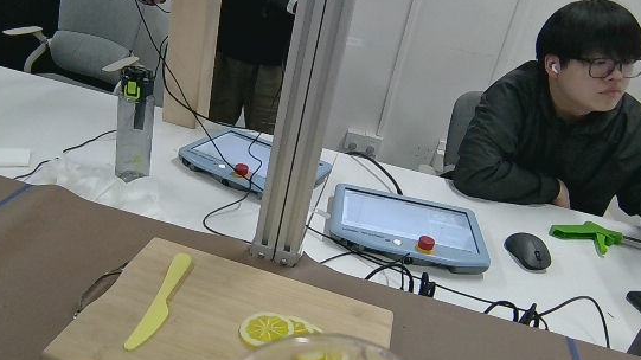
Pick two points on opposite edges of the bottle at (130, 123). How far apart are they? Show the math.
Actual size ≈ 6.5 cm
Opposite edges: (118, 123), (152, 124)
Apparent size = sqrt((152 - 118)^2 + (124 - 123)^2) = 34 px
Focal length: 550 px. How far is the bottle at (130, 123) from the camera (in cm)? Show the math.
Depth = focal length * actual size / apparent size = 550 * 6.5 / 34 = 105.1 cm
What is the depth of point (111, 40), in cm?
247.8
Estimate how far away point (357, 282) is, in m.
0.75
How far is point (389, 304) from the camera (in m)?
0.72
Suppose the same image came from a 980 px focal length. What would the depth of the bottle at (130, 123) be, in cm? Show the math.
Depth = focal length * actual size / apparent size = 980 * 6.5 / 34 = 187.4 cm
